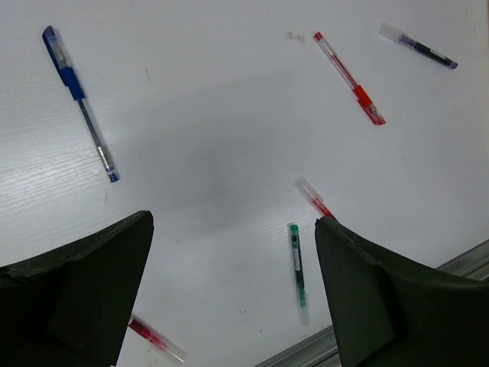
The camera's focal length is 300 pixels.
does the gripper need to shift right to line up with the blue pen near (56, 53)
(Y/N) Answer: N
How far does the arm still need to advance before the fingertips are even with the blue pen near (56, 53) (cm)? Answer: 18.2
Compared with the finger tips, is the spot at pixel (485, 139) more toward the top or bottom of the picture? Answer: top
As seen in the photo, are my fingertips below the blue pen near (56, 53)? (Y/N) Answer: Y
